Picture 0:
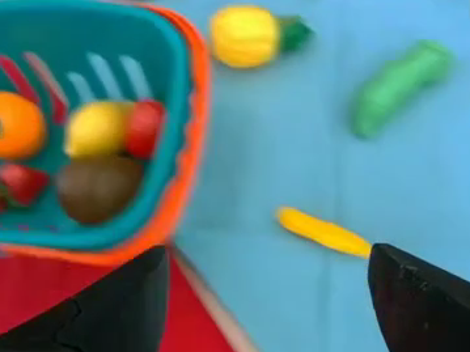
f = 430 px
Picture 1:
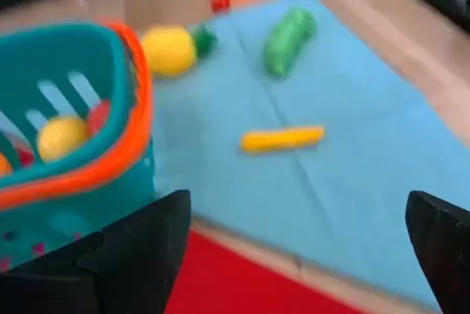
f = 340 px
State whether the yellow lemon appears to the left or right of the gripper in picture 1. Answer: left
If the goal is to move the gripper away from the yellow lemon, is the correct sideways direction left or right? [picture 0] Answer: right
